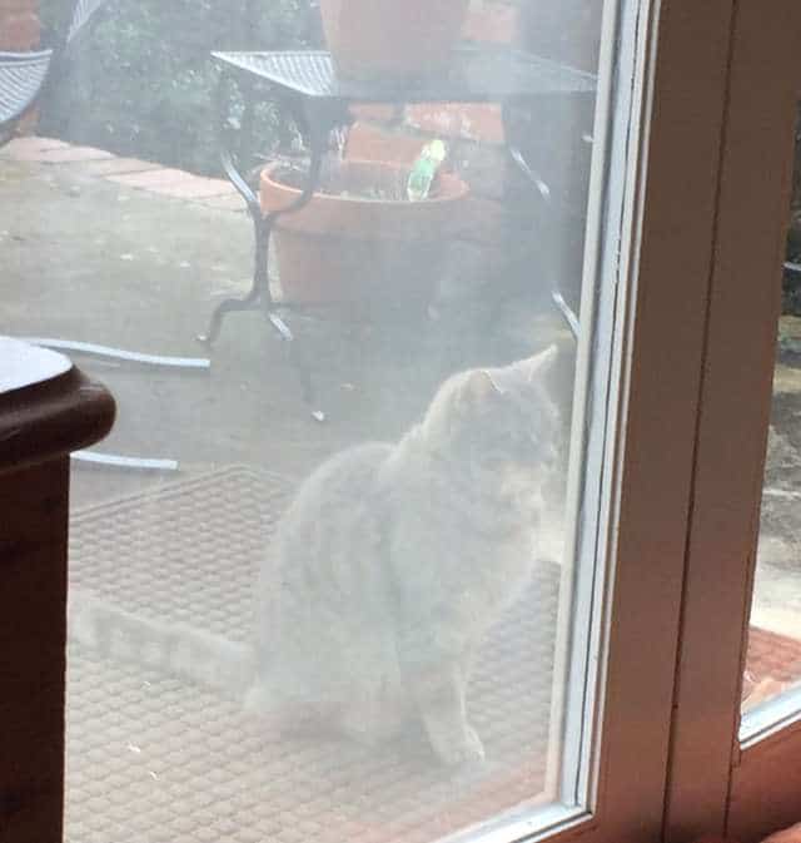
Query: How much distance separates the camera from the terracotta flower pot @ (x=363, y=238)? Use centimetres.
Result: 442.6
